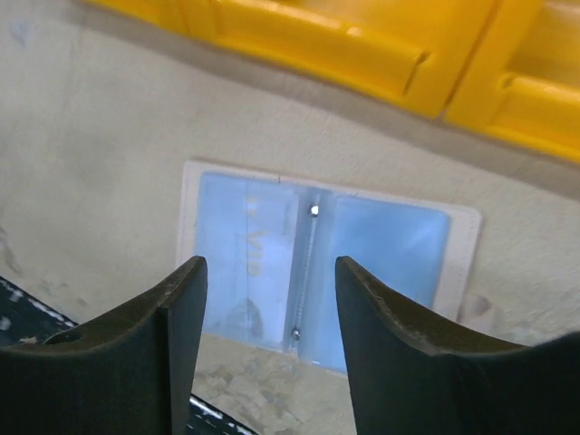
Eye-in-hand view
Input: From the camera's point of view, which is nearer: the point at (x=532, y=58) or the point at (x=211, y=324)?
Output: the point at (x=532, y=58)
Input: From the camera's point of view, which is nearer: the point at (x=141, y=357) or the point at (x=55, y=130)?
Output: the point at (x=141, y=357)
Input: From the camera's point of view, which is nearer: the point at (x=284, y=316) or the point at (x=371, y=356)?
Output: the point at (x=371, y=356)
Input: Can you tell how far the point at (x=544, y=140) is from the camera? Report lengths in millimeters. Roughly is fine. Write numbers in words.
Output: one hundred forty-eight millimetres
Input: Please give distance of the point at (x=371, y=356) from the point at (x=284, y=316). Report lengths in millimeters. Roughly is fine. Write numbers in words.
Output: one hundred thirty-one millimetres
